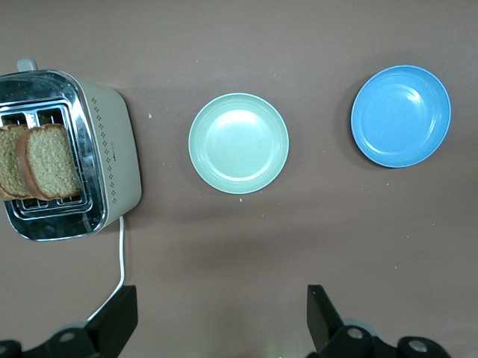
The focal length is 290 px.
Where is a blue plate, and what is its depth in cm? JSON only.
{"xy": [402, 115], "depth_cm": 58.0}
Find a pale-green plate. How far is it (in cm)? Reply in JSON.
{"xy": [237, 142], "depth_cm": 59.1}
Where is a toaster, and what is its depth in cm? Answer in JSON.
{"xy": [112, 148], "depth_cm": 47.5}
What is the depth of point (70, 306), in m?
0.656
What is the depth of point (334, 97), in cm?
58.1
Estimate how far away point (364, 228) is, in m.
0.628
